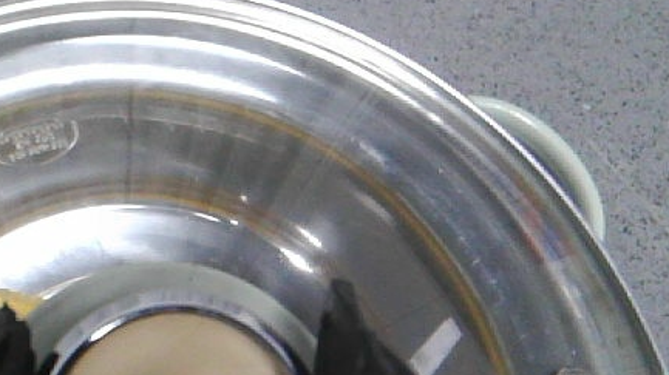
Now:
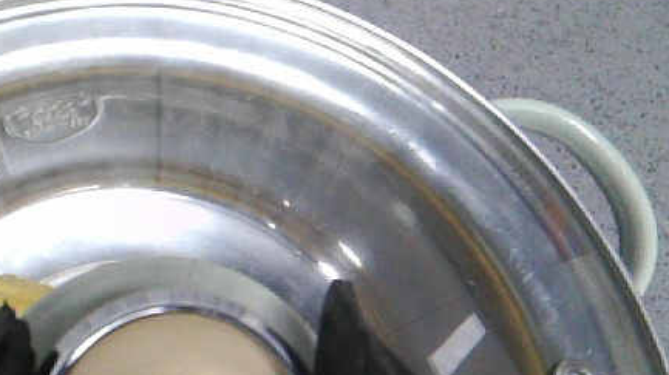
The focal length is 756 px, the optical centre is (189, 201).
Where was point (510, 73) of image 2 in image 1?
[489, 71]
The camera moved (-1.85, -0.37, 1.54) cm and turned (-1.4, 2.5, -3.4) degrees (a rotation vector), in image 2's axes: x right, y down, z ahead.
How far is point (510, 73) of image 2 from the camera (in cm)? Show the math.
Same point in image 1: (489, 71)
Lens distortion: small
Without the rotation = (489, 71) rotated by (1.4, -2.5, 3.4) degrees = (460, 71)
Parallax in x = 460 - 510 = -50 px
Pixels from centre = 460 - 189 = 271 px
Depth = (focal length · move right - pixels from centre · move ahead) / parallax = (756 · (-1.85) - 271 · 1.54) / (-50) = (-1398.6 - 417.34) / (-50) = -1815.94 / (-50) = 36.3 cm
